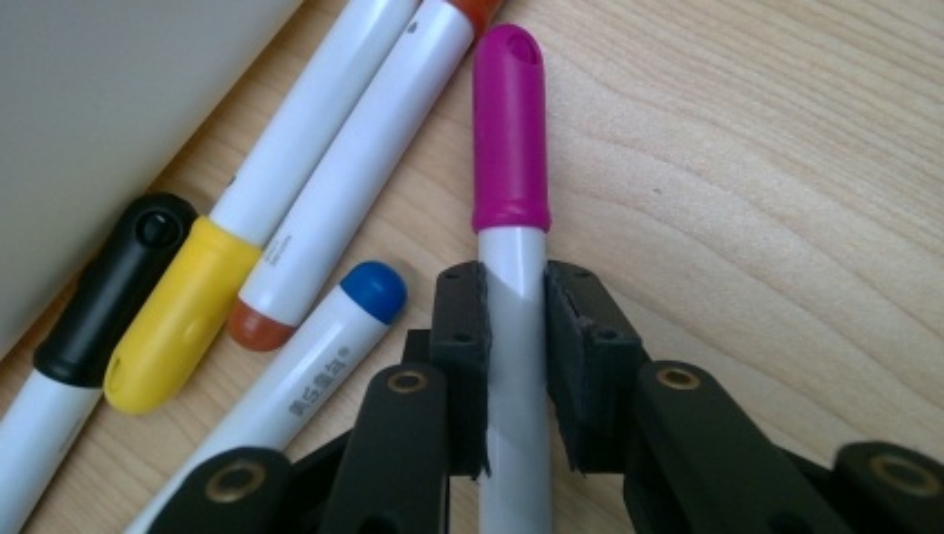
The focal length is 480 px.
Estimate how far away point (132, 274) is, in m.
0.109
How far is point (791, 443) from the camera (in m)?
0.101
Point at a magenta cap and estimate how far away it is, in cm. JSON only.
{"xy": [508, 134], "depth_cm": 8.7}
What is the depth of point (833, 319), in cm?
10.4
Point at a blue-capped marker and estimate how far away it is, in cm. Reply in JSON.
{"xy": [370, 292], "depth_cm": 10.2}
